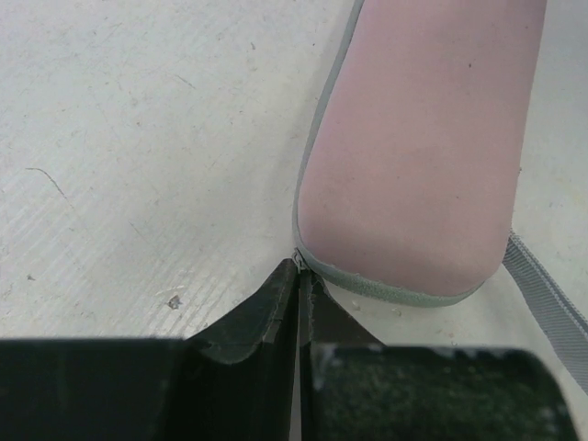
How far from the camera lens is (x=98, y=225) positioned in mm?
155

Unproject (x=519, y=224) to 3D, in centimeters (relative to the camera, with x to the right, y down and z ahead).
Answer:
(10.3, 0.2, 17.5)

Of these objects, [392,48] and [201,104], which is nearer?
[392,48]

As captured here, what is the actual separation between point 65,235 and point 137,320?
0.139 feet

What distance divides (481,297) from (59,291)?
0.166m

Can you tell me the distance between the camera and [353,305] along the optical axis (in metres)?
0.157

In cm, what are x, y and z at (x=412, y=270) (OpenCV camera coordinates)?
(3.8, 1.6, 12.4)

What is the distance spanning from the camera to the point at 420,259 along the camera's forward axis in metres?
0.122

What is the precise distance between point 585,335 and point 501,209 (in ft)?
0.199

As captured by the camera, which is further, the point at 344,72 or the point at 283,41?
the point at 283,41

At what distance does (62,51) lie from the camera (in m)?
0.175

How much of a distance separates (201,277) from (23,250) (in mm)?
65

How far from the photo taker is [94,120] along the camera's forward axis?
16.7cm

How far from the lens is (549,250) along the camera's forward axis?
17.3 centimetres

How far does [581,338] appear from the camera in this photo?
0.461 ft

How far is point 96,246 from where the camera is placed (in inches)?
6.02

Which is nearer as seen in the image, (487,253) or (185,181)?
(487,253)
